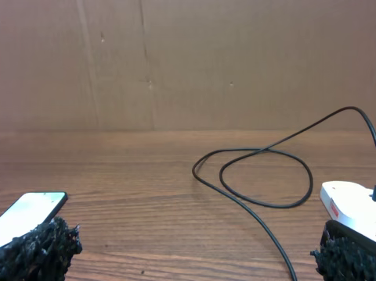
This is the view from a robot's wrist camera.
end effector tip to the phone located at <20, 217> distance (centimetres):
38.0
